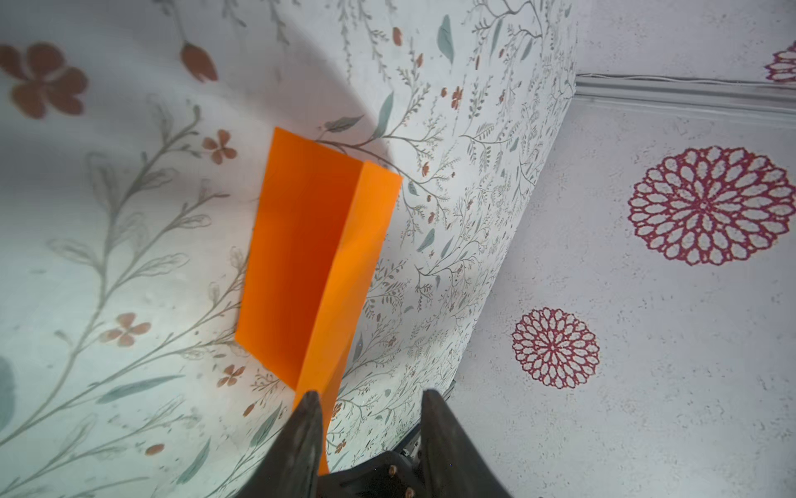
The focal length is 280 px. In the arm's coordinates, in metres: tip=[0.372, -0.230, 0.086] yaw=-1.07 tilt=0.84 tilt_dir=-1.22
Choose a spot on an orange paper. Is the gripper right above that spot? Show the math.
Orange paper: at (338, 242)
Going straight down, the gripper lands at: (266, 307)
Gap right in the picture ≈ 0.024 m
Gap up in the picture ≈ 0.034 m
Picture right, in the arm's axes = (cos(yaw), sin(yaw)) = (cos(-1.07), sin(-1.07)) = (0.480, -0.877)
Picture up, in the arm's axes = (-sin(yaw), cos(yaw)) = (0.877, 0.480)
Move = gap right × picture right + gap up × picture up = 0.024 × (0.480, -0.877) + 0.034 × (0.877, 0.480) = (0.041, -0.005) m
Target = tip + move = (0.372, -0.230) + (0.041, -0.005) = (0.413, -0.235) m
Length of the move = √(0.041² + (-0.005)²) = 0.041 m
Lined up (within 0.02 m)? 0.041 ≥ 0.02, so no
